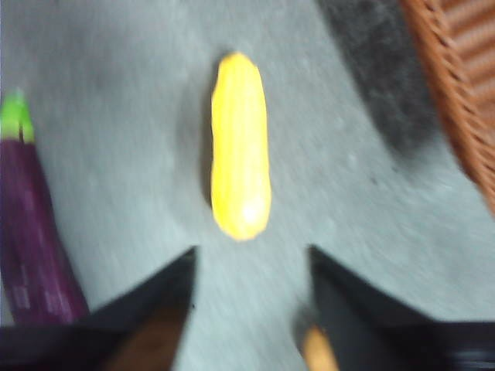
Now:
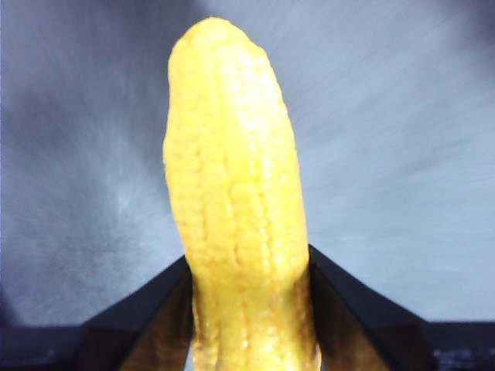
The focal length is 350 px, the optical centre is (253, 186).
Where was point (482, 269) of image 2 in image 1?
[407, 258]
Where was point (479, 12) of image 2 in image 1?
[411, 86]
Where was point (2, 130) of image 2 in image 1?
[92, 84]
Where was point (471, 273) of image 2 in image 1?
[399, 260]
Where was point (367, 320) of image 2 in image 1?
on the gripper
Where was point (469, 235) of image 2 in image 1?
[399, 231]
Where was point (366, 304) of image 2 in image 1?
on the gripper
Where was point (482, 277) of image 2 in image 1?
[406, 264]
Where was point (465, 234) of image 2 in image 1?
[396, 229]
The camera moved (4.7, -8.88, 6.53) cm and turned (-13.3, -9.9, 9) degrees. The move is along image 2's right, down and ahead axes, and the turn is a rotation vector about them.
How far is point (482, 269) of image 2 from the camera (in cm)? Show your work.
Match in image 1: (407, 258)
Lens distortion: small
Corrected for the turn = (407, 258) rotated by (13.3, 9.9, -9) degrees = (487, 147)
Parallax in y = 147 - 269 = -122 px
Pixels from centre = 147 - 186 = -39 px
Depth = (focal length × move down - pixels from centre × move ahead) / parallax = (350 × (-8.88) - (-39) × 6.53) / (-122) = (-3108 - (-254.67)) / (-122) = -2853.33 / (-122) = 23.4 cm
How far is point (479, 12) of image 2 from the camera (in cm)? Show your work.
Match in image 1: (411, 86)
Lens distortion: small
Corrected for the turn = (411, 86) rotated by (13.3, 9.9, -9) degrees = (486, -62)
Parallax in y = -62 - 12 = -74 px
Pixels from centre = -62 - 186 = -248 px
Depth = (focal length × move down - pixels from centre × move ahead) / parallax = (350 × (-8.88) - (-248) × 6.53) / (-74) = (-3108 - (-1619.44)) / (-74) = -1488.56 / (-74) = 20.1 cm
